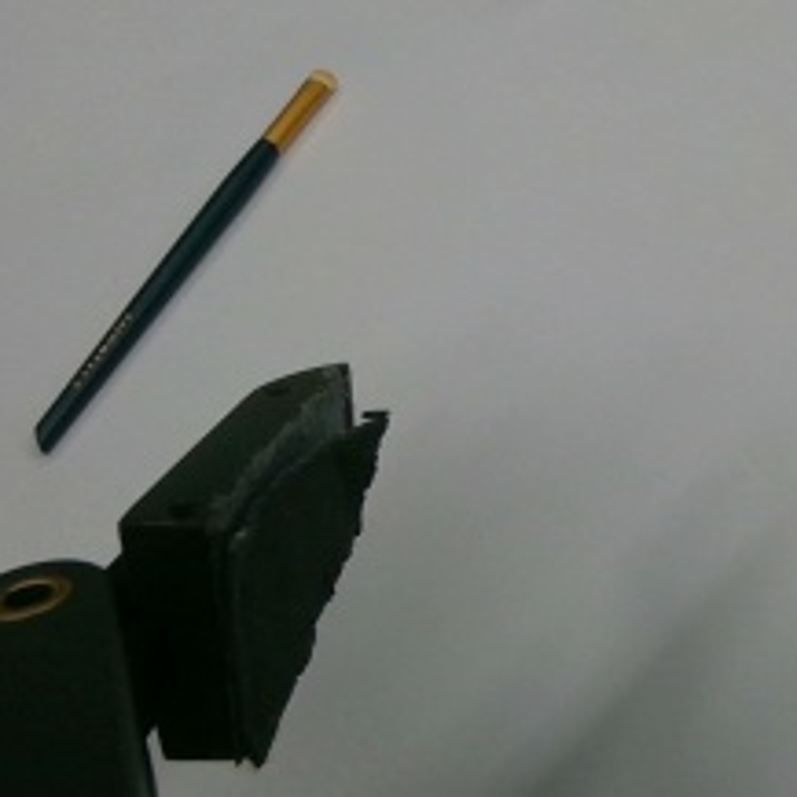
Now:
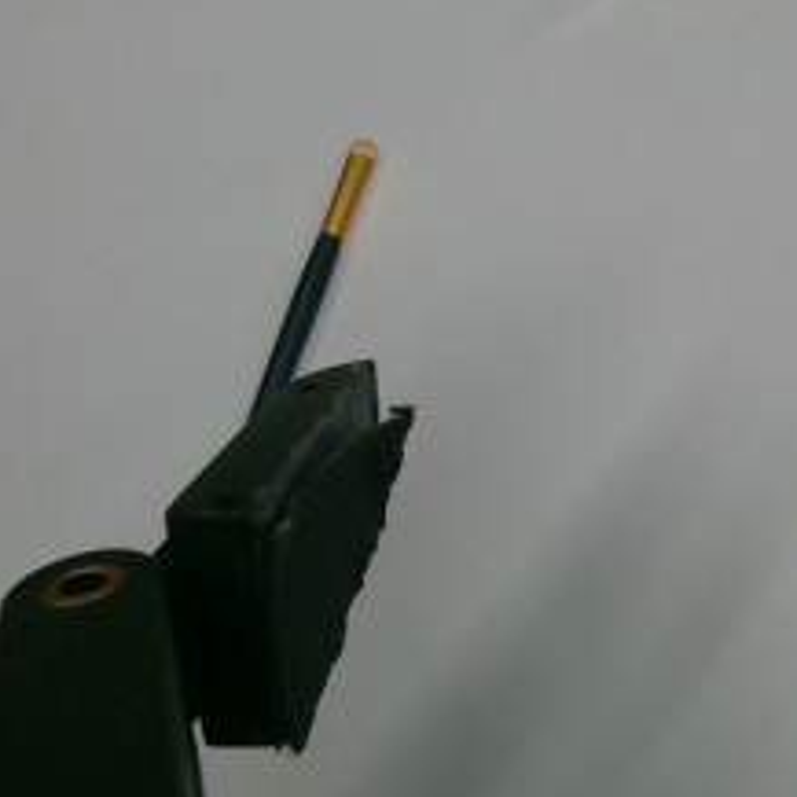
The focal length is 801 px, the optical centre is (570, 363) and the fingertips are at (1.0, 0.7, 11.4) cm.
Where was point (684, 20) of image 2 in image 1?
[668, 10]
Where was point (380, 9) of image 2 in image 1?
out of view
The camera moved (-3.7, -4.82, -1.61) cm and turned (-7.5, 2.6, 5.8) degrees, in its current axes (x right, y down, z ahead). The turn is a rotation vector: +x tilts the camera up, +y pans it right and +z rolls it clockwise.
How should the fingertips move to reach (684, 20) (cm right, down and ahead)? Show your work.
Match in image 1: (668, 10)
Lens distortion: small
Corrected for the turn = (668, 10) rotated by (7.5, -2.6, -5.8) degrees = (593, -129)
Disparity in y = -129 − 20 = -149 px
Pixels from centre = -129 − 363 = -492 px
Depth = (focal length × move down − pixels from centre × move ahead) / disparity = (801 × (-4.82) − (-492) × (-1.61)) / (-149) = (-3860.82 − 792.12) / (-149) = -4652.94 / (-149) = 31.2 cm
Right of the camera ≈ 4.5 cm
Down from the camera ≈ -13.5 cm
Offset = (right, down, depth) − fingertips = (4.5, -13.5, 31.2) − (1.0, 0.7, 11.4) = (3.5, -14.2, 19.8) cm
Between the fingers? no
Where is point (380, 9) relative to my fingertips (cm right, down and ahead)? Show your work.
Match in image 1: out of view, so can't triangulate
Estimated depth ≈ 30.7 cm
Right of the camera = (x − centre x) × depth / focal length = (380 − 570) × 30.7 / 801 = -7.3 cm
Down from the camera = (y − centre y) × depth / focal length = (9 − 363) × 30.7 / 801 = -13.6 cm
Offset = (right, down, depth) − fingertips = (-7.3, -13.6, 30.7) − (1.0, 0.7, 11.4) = (-8.3, -14.3, 19.3) cm
Between the fingers? no
